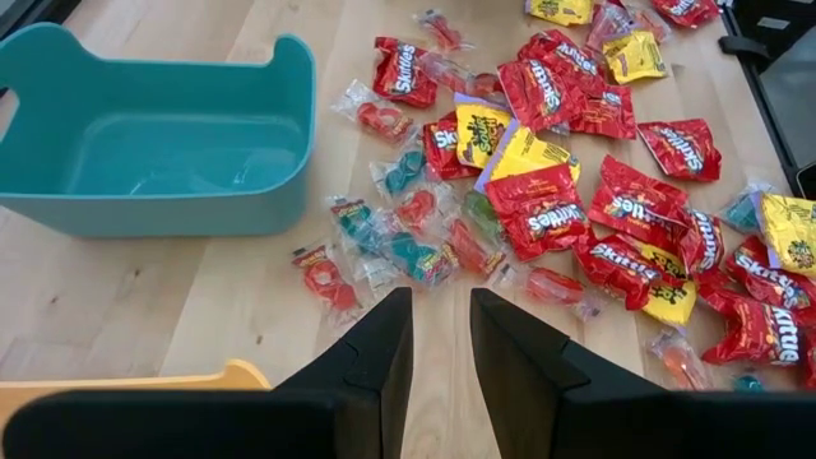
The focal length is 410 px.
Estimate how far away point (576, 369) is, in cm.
6.3
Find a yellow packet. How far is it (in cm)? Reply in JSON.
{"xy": [630, 51], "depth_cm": 44.0}
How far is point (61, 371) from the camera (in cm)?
25.3
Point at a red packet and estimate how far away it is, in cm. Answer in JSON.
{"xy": [678, 140], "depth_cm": 39.5}
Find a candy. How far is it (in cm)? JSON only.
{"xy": [533, 198], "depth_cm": 33.8}
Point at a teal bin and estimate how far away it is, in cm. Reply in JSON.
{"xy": [157, 148], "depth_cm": 33.7}
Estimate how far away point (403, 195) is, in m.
0.34
